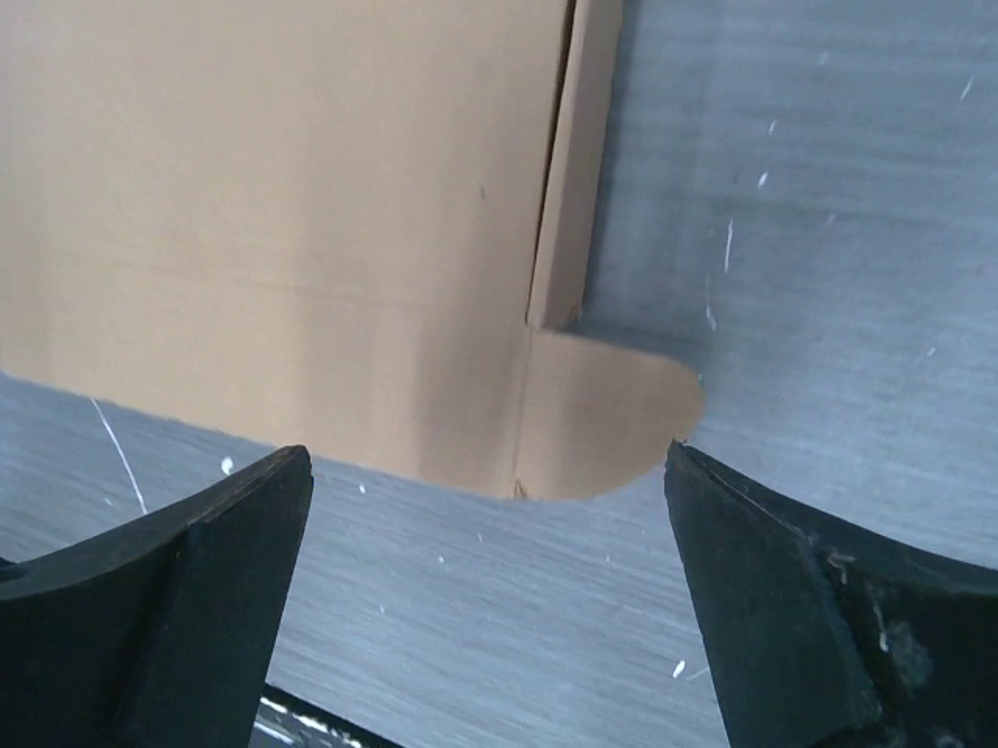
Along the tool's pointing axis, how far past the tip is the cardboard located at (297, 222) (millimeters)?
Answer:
Looks like 92 mm.
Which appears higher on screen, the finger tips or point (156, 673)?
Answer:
In the 2D image, the finger tips appear higher than point (156, 673).
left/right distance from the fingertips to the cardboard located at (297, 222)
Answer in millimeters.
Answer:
From here, 63 mm to the left.
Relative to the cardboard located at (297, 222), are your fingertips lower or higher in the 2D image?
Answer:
The fingertips are lower in the 2D image.
